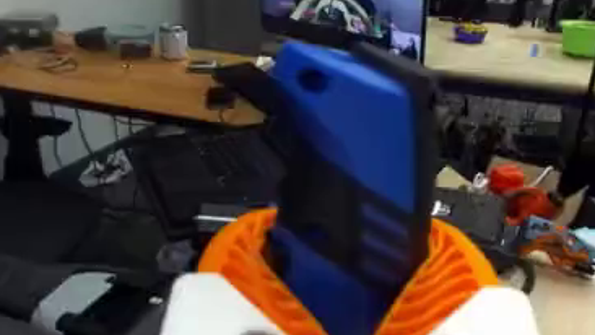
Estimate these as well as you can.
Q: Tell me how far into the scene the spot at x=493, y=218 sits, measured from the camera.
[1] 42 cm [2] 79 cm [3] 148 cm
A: [2] 79 cm
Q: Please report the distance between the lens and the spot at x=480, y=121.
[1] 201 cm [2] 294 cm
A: [2] 294 cm
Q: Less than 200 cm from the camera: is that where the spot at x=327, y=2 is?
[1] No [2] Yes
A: [2] Yes
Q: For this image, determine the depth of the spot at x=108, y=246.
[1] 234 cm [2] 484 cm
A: [1] 234 cm
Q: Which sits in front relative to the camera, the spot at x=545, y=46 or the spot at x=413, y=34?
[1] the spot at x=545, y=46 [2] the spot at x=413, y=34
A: [2] the spot at x=413, y=34
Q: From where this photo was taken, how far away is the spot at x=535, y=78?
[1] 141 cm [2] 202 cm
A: [2] 202 cm
